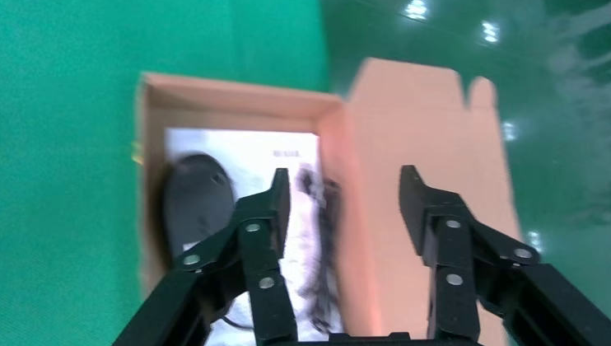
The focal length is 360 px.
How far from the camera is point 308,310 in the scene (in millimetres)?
315

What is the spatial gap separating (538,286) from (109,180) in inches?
10.66

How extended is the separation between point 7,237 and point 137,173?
84 millimetres

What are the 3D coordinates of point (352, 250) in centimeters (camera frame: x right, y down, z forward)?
(4.3, 7.2, 32.9)

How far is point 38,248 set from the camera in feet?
0.778

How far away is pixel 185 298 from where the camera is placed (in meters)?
0.089

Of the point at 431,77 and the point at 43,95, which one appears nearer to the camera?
the point at 43,95

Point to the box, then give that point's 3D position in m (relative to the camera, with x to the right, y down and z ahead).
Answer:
[237, 98], at (-0.057, -0.063, 0.305)

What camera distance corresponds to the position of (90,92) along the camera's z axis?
10.84 inches

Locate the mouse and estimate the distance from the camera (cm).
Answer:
(195, 201), 27.4 cm

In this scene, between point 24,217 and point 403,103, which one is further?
point 403,103

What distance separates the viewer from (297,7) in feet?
1.319

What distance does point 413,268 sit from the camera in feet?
1.281

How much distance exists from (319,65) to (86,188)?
254 millimetres

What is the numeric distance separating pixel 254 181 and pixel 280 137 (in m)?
0.053

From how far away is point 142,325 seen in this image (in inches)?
3.21

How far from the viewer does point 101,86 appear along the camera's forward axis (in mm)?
280

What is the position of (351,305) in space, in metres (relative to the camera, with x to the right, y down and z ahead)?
(0.042, 0.121, 0.326)

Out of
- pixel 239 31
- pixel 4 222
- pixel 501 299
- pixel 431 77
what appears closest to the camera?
pixel 501 299
